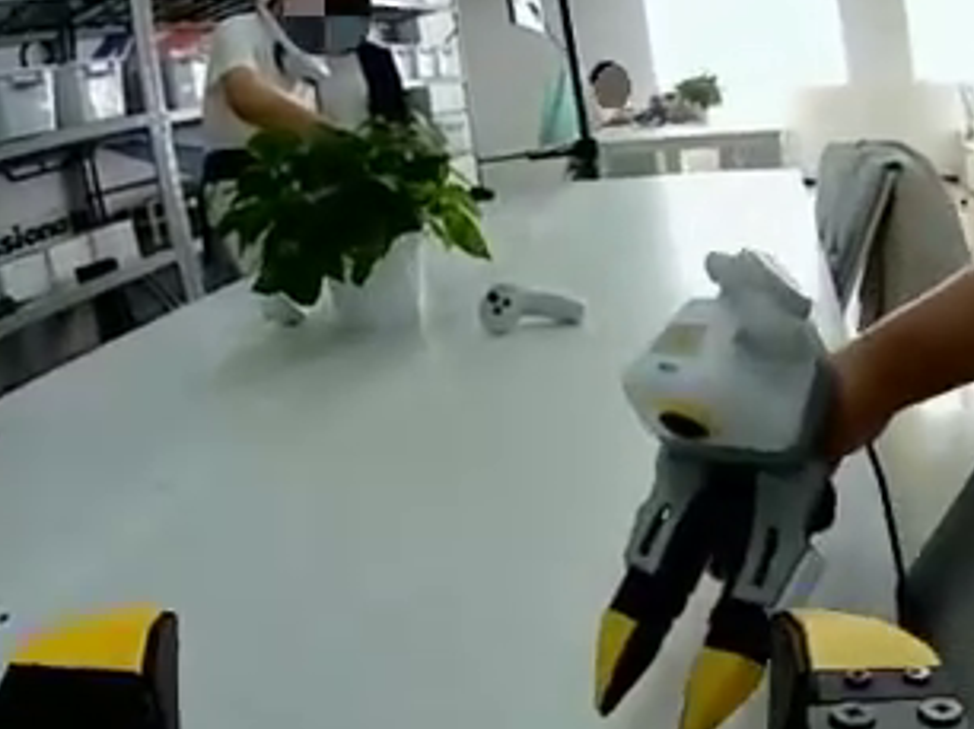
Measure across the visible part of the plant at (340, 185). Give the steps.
Physical size ~ 20.9 cm
Opposite edges: (326, 132), (366, 280)
Size in the image = sqrt((366 - 326)**2 + (280 - 132)**2) = 153 px
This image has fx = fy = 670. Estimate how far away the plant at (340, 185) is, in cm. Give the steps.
Distance from the camera = focal length * physical size / size in the image = 670 * 20.9 / 153 = 91.5 cm
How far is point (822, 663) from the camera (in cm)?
8.4
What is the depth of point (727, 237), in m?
1.147
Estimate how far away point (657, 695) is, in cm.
29.7
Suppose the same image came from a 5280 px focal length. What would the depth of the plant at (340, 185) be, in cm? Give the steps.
Distance from the camera = focal length * physical size / size in the image = 5280 * 20.9 / 153 = 721.3 cm
